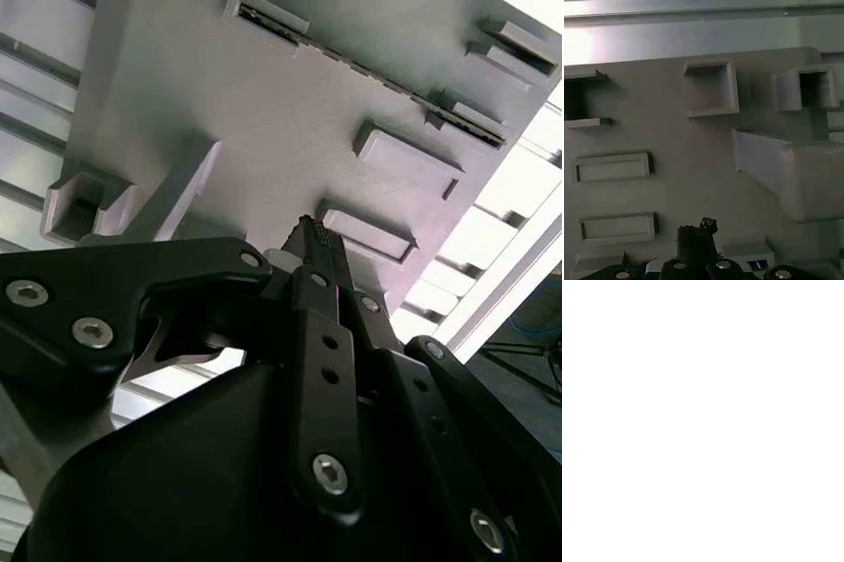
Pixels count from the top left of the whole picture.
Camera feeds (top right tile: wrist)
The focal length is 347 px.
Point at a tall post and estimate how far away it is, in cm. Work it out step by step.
Location: (800, 175)
Edge pixels: (791, 217), (799, 145)
Size in the image = √((799 - 791)² + (217 - 145)²) = 72 px
True size ≈ 2.8 cm
Depth = focal length · true size / size in the image = 347 · 2.8 / 72 = 13.5 cm
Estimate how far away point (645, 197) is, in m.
0.27
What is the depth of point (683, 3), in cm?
27.8
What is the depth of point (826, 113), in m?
0.28
